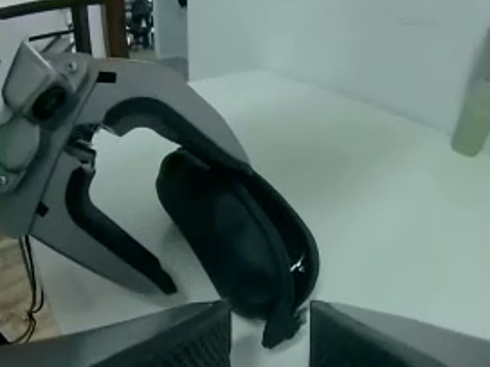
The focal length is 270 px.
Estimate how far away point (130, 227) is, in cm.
22.2
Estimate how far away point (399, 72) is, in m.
0.491
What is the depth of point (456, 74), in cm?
41.8
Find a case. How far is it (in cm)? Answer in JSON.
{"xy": [231, 231], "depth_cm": 15.8}
